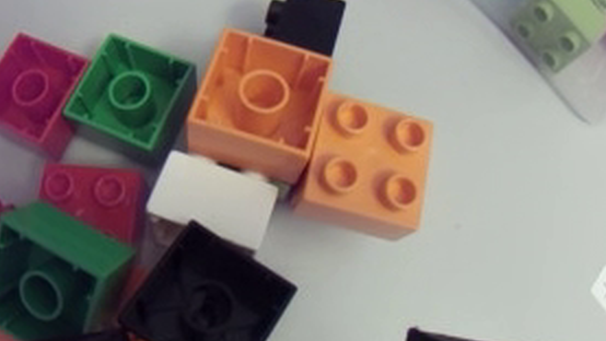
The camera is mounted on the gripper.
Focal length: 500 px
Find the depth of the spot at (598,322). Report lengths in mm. Approx. 173 mm
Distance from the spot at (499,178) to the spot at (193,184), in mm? Approx. 118 mm
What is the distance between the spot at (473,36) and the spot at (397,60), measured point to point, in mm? Approx. 41 mm
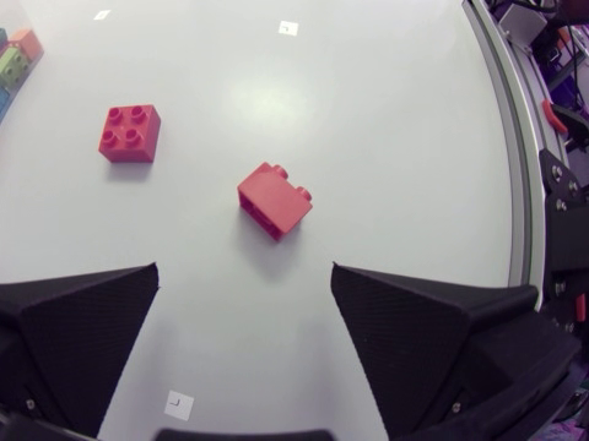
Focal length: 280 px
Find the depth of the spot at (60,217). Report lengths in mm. Approx. 135 mm
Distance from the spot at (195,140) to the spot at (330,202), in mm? Approx. 91 mm
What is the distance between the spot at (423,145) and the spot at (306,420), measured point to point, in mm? Approx. 198 mm
